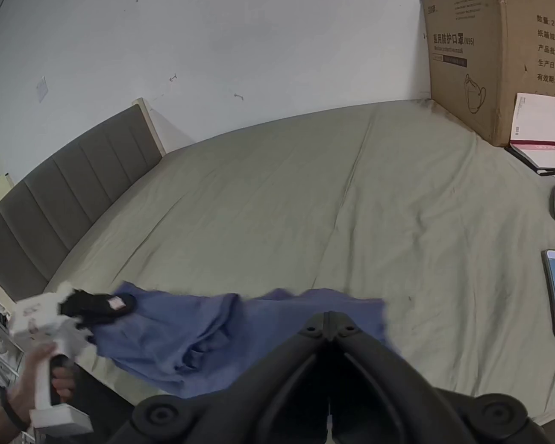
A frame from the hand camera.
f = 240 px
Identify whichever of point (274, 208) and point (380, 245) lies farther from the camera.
Point (274, 208) sits farther back.
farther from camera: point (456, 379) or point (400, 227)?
Looks like point (400, 227).
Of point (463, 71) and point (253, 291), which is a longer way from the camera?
Point (463, 71), by depth.
